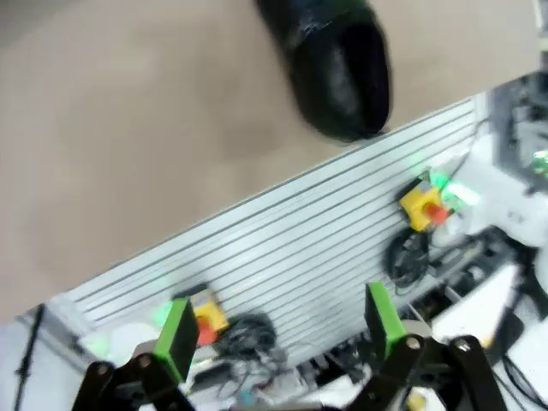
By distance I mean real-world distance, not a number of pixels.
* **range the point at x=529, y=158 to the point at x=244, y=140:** 261.9 centimeters
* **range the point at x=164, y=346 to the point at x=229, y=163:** 24.8 centimeters
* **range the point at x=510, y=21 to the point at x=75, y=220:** 75.1 centimeters
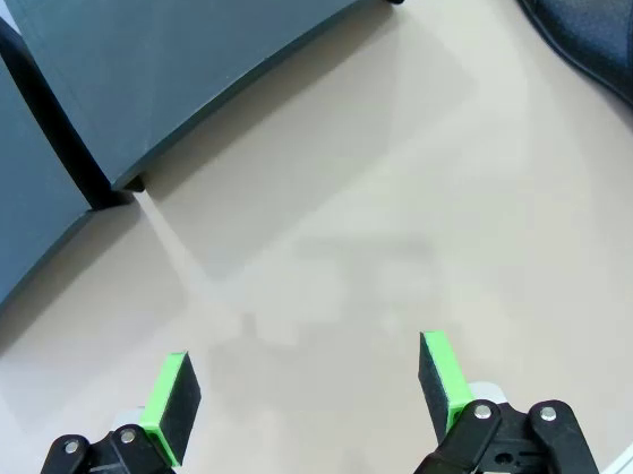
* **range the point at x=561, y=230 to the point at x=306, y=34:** 19.5 centimeters
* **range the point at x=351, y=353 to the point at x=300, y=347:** 3.1 centimeters
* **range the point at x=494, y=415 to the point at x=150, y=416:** 9.6 centimeters
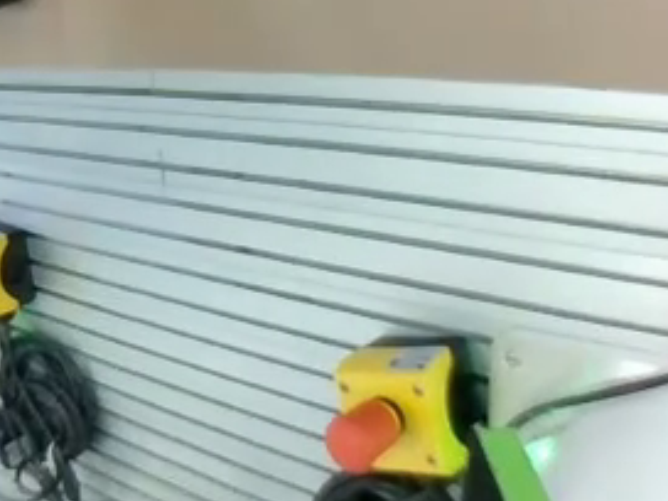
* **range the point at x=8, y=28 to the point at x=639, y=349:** 44.7 centimeters
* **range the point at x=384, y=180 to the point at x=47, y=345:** 47.5 centimeters
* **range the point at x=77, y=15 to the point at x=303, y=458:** 40.8 centimeters
